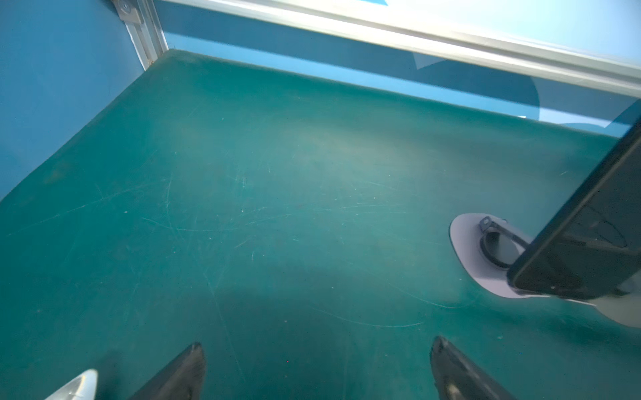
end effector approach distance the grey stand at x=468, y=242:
12 cm
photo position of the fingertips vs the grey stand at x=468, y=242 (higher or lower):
lower
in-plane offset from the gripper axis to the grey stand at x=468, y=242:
15 cm right, 2 cm down
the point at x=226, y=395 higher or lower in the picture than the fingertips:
lower
